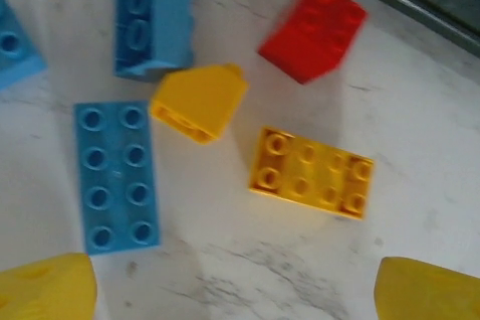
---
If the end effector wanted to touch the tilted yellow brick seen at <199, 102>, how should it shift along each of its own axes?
left by 1.6 cm, then up by 1.0 cm, then forward by 8.5 cm
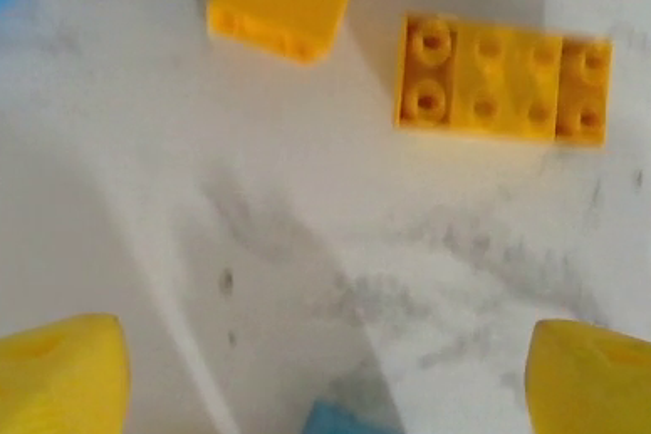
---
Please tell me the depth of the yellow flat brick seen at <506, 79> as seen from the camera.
18.3 cm
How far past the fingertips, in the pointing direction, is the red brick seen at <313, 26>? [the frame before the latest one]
10.8 cm
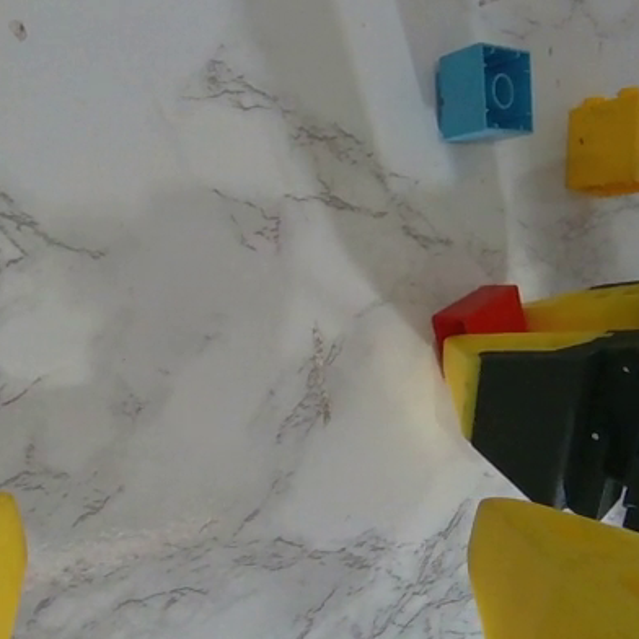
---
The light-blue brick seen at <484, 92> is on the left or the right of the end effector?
right
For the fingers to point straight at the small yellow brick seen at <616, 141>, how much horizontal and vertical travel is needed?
right by 16.6 cm, then up by 0.6 cm
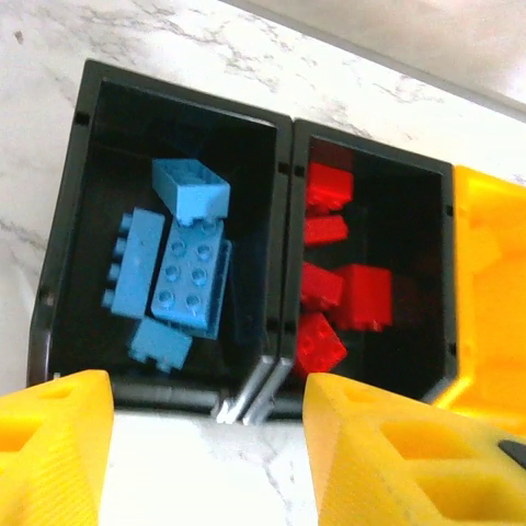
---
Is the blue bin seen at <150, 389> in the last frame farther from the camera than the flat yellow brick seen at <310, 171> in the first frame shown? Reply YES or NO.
YES
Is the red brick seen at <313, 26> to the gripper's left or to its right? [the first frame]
right
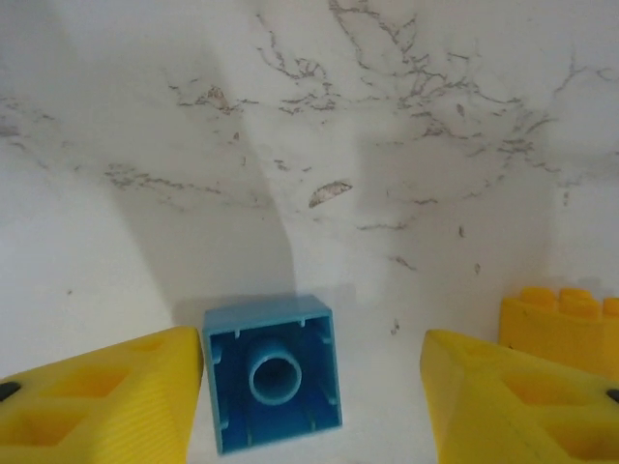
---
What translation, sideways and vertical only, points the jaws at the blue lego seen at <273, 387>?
left by 1.0 cm, then down by 1.0 cm
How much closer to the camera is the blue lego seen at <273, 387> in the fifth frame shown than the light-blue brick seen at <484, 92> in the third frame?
14.1 cm
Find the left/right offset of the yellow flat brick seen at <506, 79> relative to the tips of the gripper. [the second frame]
right by 4.8 cm
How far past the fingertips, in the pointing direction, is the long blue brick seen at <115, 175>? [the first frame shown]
6.9 cm
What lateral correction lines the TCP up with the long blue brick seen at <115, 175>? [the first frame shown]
left by 5.0 cm
